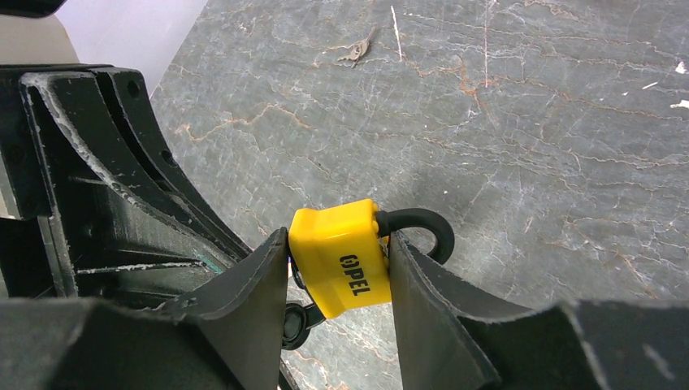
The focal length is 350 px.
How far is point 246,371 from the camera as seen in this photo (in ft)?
0.259

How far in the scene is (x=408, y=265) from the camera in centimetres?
10.3

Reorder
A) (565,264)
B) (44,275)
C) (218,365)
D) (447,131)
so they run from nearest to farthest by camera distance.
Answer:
(218,365), (44,275), (565,264), (447,131)

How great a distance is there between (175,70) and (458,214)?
20.43 inches

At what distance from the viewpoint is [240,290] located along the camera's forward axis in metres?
0.084

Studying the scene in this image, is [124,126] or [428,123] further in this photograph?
[428,123]

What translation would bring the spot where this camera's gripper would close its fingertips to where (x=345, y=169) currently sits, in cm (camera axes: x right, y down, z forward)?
(0.4, -4.3, 19.3)

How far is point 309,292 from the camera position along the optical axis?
0.482 ft

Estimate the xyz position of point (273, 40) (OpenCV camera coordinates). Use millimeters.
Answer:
(-89, -200, 447)

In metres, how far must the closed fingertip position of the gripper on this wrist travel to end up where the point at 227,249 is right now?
0.051

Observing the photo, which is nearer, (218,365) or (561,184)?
(218,365)

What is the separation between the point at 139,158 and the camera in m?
0.149

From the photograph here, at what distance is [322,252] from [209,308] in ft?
0.229

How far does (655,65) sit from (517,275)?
6.45 inches

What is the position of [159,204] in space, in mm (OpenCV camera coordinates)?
(-74, 3, 141)

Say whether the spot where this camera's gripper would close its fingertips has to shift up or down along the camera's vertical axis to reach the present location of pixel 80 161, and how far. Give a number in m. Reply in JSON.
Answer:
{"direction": "up", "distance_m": 0.031}

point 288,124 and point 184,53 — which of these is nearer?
point 288,124

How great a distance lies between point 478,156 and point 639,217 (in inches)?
4.22

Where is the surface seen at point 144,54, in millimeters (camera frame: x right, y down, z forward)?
(-345, -247, 604)

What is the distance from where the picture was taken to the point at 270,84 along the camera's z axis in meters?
0.432

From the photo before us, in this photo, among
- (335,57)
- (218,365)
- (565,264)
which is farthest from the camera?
(335,57)

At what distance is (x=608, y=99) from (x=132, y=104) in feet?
0.941

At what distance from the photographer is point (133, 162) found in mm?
140

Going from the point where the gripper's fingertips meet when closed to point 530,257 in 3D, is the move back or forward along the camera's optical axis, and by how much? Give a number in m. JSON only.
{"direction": "forward", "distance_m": 0.092}

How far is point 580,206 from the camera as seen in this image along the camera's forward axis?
0.232 m

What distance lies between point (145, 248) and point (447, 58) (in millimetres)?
278

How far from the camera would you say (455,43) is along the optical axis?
0.309 metres
